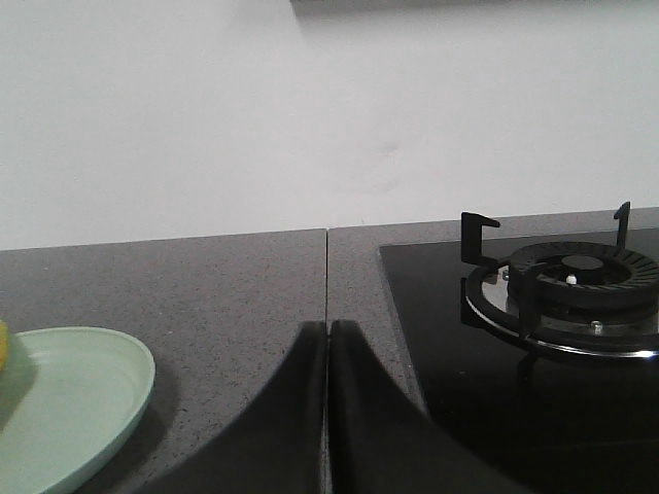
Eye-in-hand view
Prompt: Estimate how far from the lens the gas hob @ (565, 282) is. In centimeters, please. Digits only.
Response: 39.9

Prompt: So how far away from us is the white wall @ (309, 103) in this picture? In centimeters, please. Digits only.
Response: 64.2

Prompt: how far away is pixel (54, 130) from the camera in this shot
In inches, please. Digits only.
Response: 25.6

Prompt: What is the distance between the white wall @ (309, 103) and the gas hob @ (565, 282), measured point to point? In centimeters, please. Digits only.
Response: 37.9

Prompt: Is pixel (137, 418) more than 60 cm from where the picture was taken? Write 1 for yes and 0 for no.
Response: 0

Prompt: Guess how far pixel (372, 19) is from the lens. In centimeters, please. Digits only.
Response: 60.9

